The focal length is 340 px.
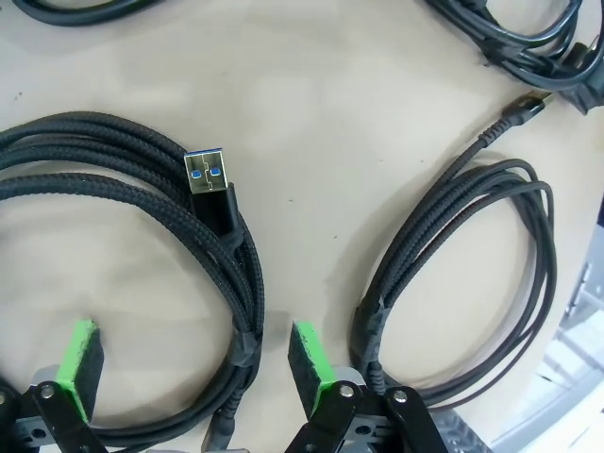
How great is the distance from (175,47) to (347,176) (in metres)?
0.079

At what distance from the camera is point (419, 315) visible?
0.176 meters

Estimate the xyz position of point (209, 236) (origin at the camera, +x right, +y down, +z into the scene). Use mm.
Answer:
(-30, 1, 108)

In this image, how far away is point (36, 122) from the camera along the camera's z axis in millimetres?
84

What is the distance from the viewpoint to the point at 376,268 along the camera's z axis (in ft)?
0.501

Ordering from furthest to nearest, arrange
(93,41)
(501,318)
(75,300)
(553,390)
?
(553,390) → (501,318) → (75,300) → (93,41)

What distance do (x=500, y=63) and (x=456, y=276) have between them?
4.38 inches

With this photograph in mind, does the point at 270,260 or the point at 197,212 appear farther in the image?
the point at 270,260

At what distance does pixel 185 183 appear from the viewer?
0.106m

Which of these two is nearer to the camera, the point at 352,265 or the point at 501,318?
the point at 352,265

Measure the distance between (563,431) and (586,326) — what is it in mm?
2344

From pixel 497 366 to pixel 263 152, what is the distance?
25.8cm

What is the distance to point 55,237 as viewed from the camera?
0.105 metres

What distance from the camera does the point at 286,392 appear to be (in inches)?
6.71

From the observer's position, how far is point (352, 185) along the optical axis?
133mm

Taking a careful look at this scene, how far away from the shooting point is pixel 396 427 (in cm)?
8.1

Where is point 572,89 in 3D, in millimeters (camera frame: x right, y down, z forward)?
(141, -75, 127)
